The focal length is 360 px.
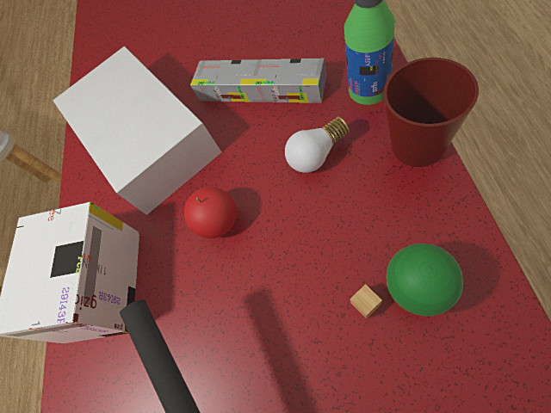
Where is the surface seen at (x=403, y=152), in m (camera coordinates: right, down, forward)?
(0.144, -0.060, 0.405)

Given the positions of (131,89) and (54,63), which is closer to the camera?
(131,89)

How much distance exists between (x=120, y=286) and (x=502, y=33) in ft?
4.971

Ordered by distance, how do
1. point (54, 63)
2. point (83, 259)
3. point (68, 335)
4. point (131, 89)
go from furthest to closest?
point (54, 63) > point (131, 89) > point (68, 335) > point (83, 259)

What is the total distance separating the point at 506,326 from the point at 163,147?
0.410 meters

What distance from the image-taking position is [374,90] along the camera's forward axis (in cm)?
45.4

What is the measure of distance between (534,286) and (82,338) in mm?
1042

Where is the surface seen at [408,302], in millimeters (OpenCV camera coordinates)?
(118, 85, 319)

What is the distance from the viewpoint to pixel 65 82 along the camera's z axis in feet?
5.852

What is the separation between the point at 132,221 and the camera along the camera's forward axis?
0.486 metres

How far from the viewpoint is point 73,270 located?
0.358m

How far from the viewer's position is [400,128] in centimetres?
36.1

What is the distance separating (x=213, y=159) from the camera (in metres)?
0.498

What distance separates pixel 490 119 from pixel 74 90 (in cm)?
118.7

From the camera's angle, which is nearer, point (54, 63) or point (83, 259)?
point (83, 259)

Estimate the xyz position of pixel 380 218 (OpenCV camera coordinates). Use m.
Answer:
(0.118, 0.014, 0.407)

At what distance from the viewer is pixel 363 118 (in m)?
0.470

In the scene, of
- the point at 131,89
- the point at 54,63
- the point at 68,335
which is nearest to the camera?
the point at 68,335

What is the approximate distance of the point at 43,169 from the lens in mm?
1088

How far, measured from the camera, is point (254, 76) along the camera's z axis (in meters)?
0.498

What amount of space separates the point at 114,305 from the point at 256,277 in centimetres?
15.9

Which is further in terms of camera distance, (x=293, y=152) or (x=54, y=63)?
(x=54, y=63)

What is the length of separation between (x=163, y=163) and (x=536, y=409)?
44.6cm
